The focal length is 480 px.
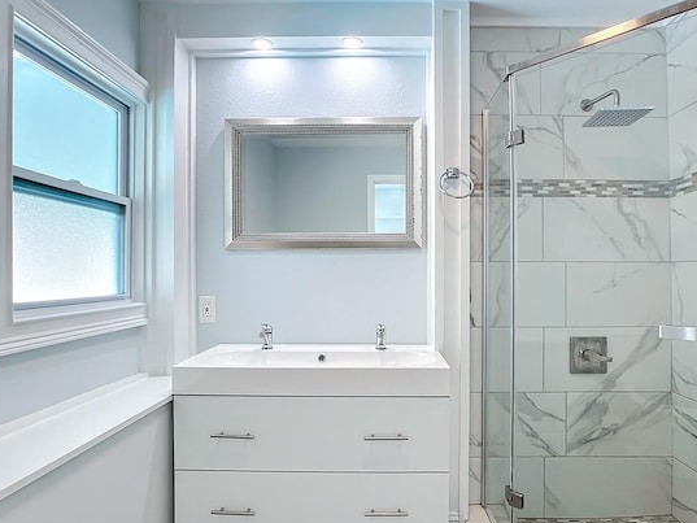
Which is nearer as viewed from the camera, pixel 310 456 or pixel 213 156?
pixel 310 456

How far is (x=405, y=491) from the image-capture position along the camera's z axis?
1.72 meters

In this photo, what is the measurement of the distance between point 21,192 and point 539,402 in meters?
1.88

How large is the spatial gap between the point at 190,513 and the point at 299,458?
0.44 metres

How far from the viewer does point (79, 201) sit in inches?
69.9

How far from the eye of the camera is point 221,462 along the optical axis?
177cm

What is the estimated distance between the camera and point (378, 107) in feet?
7.20

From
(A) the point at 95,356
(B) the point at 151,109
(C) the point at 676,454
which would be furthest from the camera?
(B) the point at 151,109

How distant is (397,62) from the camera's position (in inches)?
86.4

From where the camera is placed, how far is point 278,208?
2.20m

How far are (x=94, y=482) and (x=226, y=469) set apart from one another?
47 centimetres

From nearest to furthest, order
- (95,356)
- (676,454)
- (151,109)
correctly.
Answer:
(676,454) → (95,356) → (151,109)

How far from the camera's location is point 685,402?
1.45m

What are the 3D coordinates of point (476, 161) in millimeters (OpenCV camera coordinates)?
(588, -456, 2176)

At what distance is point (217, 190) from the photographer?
225cm

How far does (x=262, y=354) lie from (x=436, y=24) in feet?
5.23

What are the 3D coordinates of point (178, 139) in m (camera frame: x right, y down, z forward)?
(-0.74, -0.53, 2.15)

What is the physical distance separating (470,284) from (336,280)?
60cm

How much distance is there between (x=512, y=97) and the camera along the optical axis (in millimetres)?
1911

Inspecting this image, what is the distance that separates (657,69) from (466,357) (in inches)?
49.8

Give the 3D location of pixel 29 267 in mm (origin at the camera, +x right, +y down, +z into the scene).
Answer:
(-975, 20, 1540)

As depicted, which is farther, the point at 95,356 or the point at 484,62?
the point at 484,62
